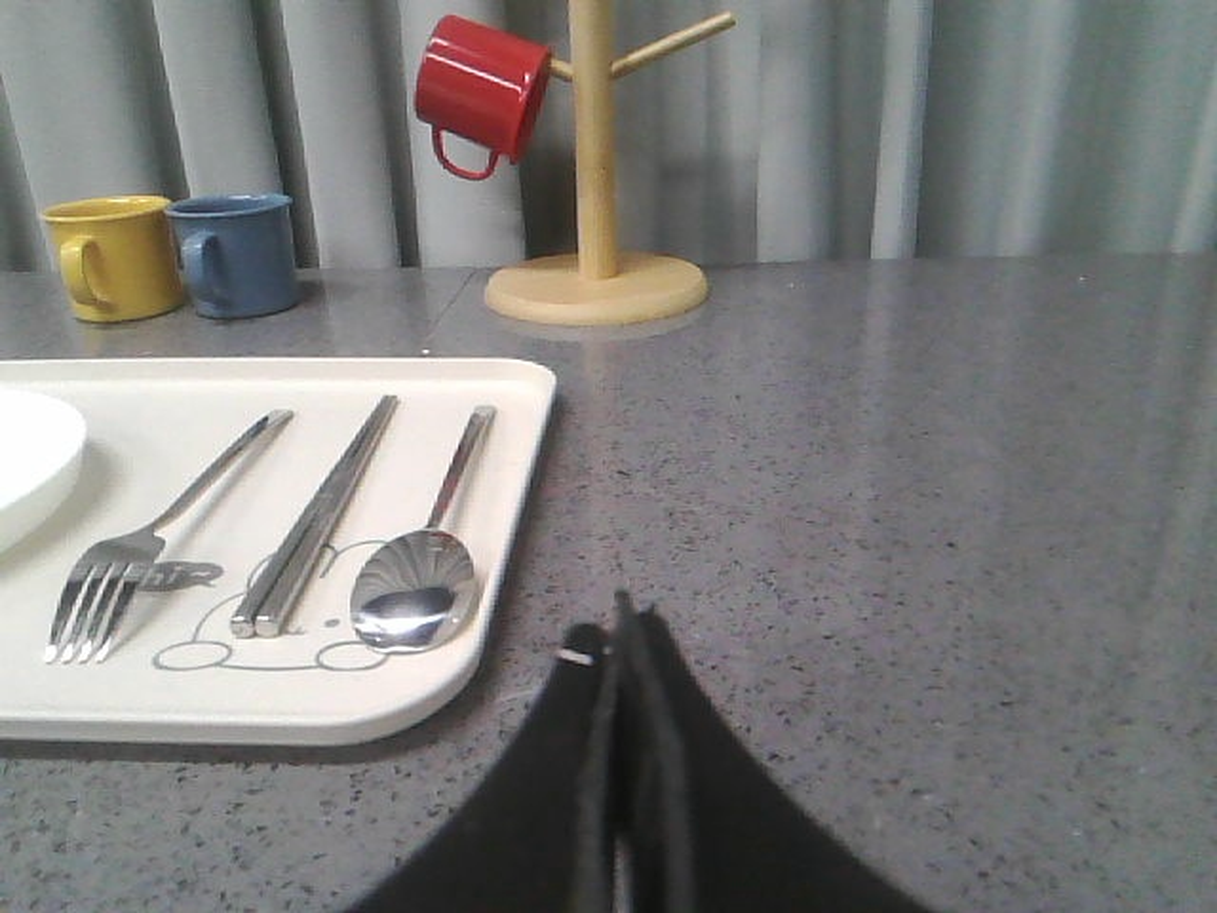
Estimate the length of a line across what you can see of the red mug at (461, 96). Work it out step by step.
Physical size ≈ 7.2 cm
Endpoints: (418, 82), (533, 121)
Size in pixels = √((533 − 418)² + (121 − 82)²) = 121 px
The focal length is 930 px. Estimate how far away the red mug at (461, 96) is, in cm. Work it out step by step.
Depth = focal length × physical size / size in pixels = 930 × 7.2 / 121 = 55.3 cm
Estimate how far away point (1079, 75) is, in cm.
64.1
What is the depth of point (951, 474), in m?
0.367
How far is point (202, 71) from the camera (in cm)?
66.2
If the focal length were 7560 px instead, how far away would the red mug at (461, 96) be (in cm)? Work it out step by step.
Depth = focal length × physical size / size in pixels = 7560 × 7.2 / 121 = 449.9 cm
